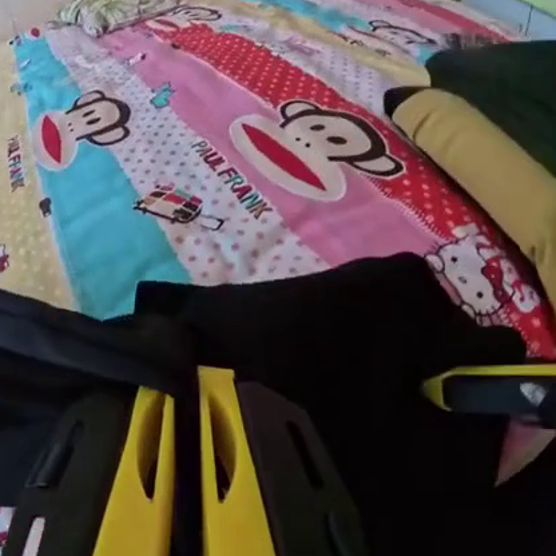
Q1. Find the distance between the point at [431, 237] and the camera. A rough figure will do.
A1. 35 cm

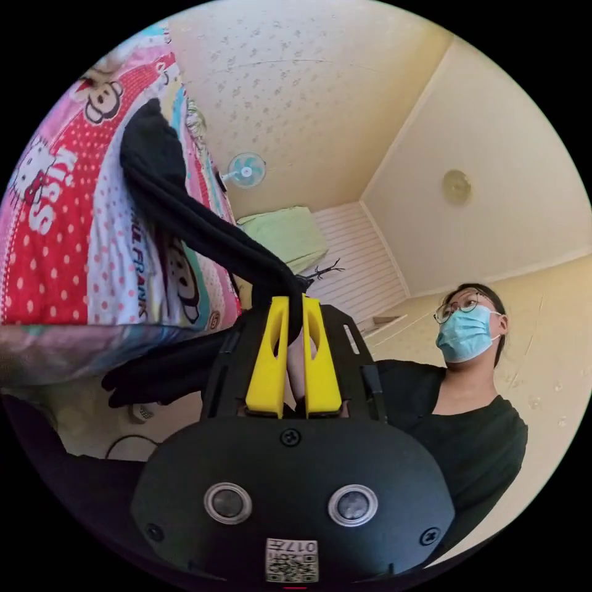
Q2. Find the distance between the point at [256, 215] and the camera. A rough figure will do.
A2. 221 cm

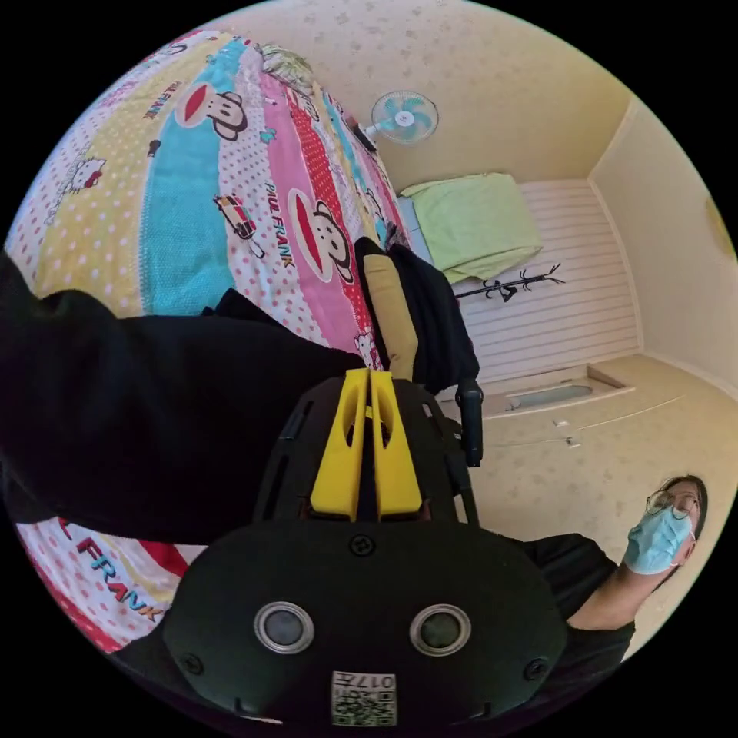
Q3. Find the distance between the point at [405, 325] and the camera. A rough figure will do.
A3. 43 cm

